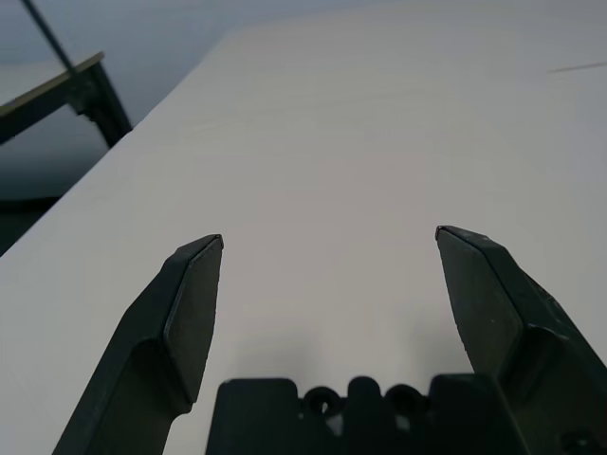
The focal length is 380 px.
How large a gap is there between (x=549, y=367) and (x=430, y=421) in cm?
3.1

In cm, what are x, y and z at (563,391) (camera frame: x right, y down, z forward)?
(4.9, 3.1, 7.2)

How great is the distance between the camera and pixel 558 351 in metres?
0.073

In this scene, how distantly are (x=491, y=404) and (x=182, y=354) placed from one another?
6.5cm

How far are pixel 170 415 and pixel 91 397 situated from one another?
2.7 cm

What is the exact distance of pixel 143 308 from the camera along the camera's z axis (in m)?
0.085

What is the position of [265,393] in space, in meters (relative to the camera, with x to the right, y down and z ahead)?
(-0.008, 0.030, 0.068)

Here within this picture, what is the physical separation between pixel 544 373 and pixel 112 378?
8.6cm

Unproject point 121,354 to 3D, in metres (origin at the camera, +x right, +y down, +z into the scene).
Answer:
(-0.037, 0.025, 0.073)

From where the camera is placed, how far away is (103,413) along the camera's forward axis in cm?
6.4

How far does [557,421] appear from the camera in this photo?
7.3cm

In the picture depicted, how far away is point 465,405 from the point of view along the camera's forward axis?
6.5cm

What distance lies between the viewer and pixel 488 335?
0.091 meters

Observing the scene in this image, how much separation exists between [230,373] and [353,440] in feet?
0.448

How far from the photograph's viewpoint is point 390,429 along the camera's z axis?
63 millimetres

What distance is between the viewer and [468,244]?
0.105m

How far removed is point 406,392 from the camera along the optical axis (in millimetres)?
69

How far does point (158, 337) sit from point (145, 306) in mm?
11
